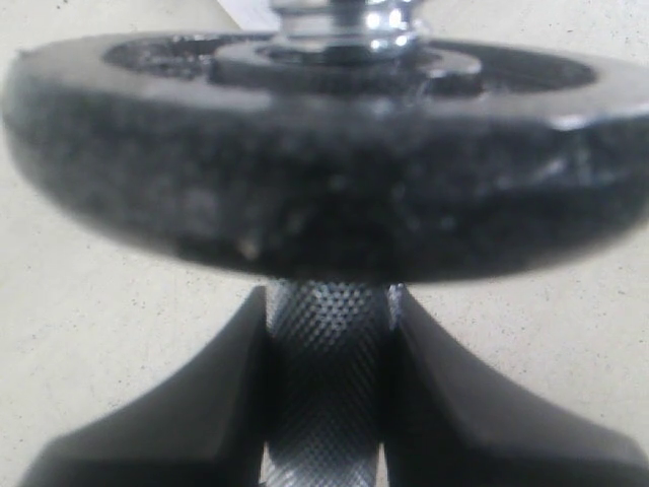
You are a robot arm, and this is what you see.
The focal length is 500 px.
depth of the surface at <372, 350> (mm): 99
depth of the surface at <563, 319> (mm): 230
depth of the surface at <50, 435> (mm): 230
depth of the surface at <335, 431> (mm): 100
depth of the surface at <513, 369> (mm): 224
depth of the surface at <507, 282> (mm): 236
the surface at <362, 447> distance to camera (mm): 102
the surface at <372, 350> to the surface at <563, 319> dist (mm): 165
